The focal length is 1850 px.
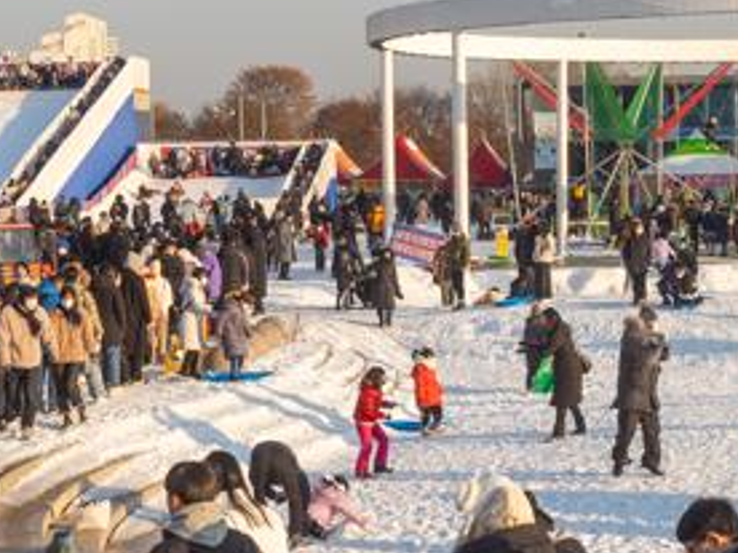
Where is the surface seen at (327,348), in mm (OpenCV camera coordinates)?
(-511, 904, 23284)

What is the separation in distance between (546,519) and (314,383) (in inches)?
615

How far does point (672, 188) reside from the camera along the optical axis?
4001 centimetres

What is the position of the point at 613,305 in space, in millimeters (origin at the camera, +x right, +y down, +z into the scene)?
(3346, 403, 25117)

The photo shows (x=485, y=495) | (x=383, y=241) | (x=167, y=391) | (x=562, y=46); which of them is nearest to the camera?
(x=485, y=495)

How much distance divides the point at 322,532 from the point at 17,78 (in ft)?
127

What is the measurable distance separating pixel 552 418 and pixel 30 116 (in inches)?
1229

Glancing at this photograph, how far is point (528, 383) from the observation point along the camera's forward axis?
20713 millimetres

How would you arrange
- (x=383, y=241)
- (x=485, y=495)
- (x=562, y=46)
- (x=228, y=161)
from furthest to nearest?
(x=228, y=161) → (x=562, y=46) → (x=383, y=241) → (x=485, y=495)

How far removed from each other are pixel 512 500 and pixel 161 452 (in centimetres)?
1255

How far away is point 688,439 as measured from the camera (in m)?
17.9

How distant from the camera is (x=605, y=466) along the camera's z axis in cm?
1684

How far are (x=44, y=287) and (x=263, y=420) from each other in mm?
2838

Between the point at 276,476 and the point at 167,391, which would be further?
the point at 167,391

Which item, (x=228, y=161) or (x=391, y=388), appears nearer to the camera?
(x=391, y=388)

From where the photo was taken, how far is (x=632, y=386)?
16113 mm

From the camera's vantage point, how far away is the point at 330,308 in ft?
89.2

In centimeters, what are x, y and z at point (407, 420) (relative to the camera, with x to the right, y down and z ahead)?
(42, 154, 1981)

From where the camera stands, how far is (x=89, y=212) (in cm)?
4130

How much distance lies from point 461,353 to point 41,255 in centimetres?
770

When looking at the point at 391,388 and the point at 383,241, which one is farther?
the point at 383,241

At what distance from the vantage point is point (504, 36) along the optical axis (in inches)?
1424

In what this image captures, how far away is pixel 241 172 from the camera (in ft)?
152
